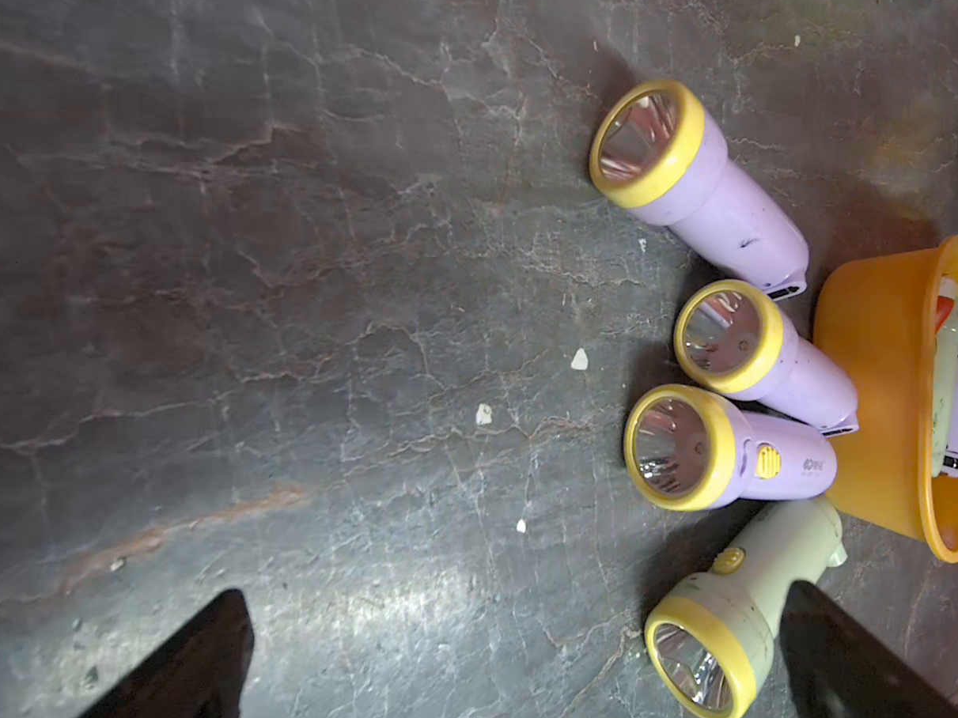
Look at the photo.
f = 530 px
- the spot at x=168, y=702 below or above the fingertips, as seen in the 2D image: below
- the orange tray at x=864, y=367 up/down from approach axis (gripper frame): 0.067 m down
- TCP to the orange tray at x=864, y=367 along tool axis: 0.180 m
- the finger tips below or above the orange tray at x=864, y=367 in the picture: below
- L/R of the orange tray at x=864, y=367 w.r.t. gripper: right
